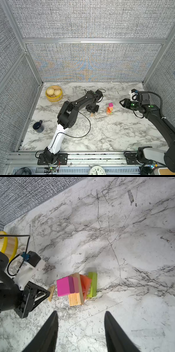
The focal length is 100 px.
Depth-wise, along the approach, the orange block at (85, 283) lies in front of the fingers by 118 millimetres.
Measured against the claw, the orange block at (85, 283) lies right.
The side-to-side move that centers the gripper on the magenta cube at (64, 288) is 29 millimetres left.
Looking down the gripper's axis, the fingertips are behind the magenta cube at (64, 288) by 79 millimetres.
